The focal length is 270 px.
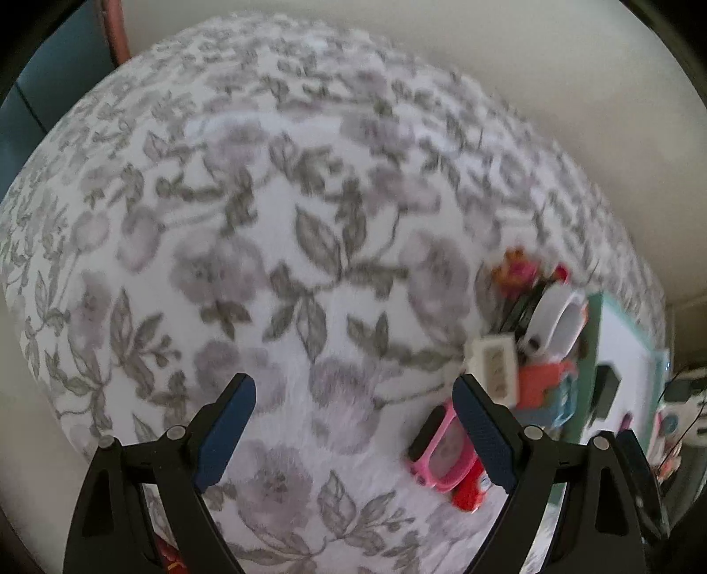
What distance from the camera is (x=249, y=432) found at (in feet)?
0.500

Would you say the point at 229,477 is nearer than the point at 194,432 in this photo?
No

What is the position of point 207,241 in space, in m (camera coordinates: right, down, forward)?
(-0.106, -0.046, 0.176)

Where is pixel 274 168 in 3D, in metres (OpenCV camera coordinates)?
(-0.064, -0.112, 0.198)

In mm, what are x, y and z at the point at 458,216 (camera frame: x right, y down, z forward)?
(93, -76, 217)

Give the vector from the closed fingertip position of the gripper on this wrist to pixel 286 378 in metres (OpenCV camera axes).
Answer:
(-0.041, 0.013, 0.035)

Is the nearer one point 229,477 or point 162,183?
point 229,477

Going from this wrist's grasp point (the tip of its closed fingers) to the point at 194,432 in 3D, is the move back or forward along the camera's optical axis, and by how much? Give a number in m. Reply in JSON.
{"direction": "back", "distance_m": 0.063}

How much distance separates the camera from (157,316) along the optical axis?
15.8 centimetres

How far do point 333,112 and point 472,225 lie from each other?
17.6 centimetres

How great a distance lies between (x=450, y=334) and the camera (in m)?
0.191

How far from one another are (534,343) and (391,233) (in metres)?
0.131

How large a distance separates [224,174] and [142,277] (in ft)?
0.351

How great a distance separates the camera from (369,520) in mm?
149

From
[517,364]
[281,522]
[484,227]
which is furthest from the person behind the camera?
[484,227]

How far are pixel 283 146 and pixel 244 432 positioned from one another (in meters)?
0.227

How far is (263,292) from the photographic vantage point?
0.175m

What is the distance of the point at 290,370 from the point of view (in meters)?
0.167

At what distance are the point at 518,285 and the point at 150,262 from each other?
0.290m

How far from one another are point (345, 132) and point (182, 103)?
208 millimetres

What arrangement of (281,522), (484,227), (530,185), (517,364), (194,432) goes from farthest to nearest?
1. (530,185)
2. (484,227)
3. (517,364)
4. (281,522)
5. (194,432)

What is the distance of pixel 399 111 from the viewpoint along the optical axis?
24.1 centimetres

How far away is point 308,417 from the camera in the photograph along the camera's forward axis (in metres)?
0.162

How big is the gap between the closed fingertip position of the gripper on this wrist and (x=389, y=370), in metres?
0.054

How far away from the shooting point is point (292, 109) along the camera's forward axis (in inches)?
8.62

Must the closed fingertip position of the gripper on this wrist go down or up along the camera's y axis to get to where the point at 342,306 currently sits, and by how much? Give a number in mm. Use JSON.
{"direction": "up", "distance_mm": 33}
